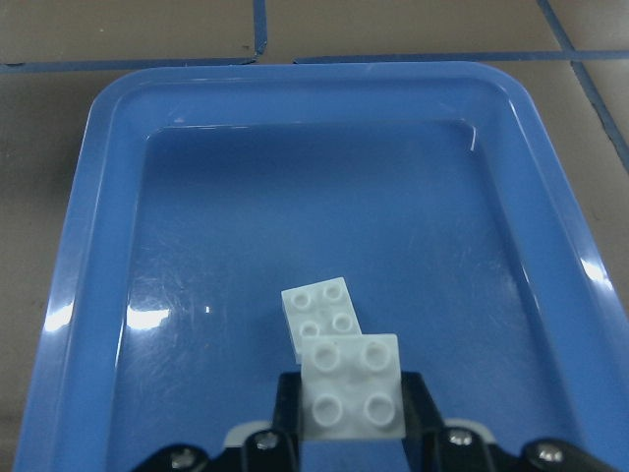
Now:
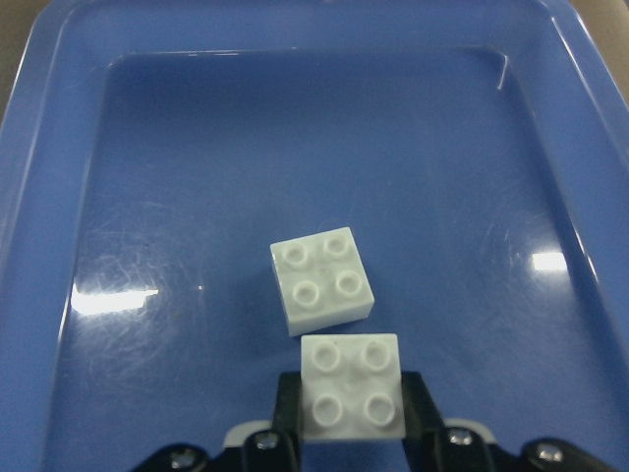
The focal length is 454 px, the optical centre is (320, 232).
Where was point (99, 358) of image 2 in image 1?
[147, 381]
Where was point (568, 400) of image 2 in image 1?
[515, 415]
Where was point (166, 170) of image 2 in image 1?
[196, 227]
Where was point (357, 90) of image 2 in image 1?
[350, 158]
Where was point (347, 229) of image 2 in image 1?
[341, 279]
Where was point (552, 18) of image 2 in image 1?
[509, 99]
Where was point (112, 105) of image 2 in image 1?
[150, 172]
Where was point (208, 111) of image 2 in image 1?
[229, 176]
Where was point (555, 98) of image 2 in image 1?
[512, 166]
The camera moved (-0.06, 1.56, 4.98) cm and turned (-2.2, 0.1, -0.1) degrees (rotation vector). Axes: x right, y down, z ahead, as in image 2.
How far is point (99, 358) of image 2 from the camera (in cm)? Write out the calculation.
Match in image 1: (147, 381)
Lens distortion: small
Corrected for the turn = (147, 381) rotated by (2.2, -0.1, 0.1) degrees = (148, 362)
Shift in x = 148 - 99 = 49 px
Pixels from centre = 148 - 320 = -172 px
Depth = (focal length * move right - pixels from centre * move ahead) / shift = (454 * (-0.06) - (-172) * 4.98) / 49 = (-27.24 - (-856.56)) / 49 = 829.32 / 49 = 16.9 cm
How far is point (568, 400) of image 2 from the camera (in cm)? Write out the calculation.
Match in image 1: (515, 415)
Lens distortion: small
Corrected for the turn = (515, 415) rotated by (2.2, -0.1, 0.1) degrees = (511, 395)
Shift in x = 511 - 568 = -57 px
Pixels from centre = 511 - 320 = 191 px
Depth = (focal length * move right - pixels from centre * move ahead) / shift = (454 * (-0.06) - 191 * 4.98) / (-57) = (-27.24 - 951.18) / (-57) = -978.42 / (-57) = 17.2 cm
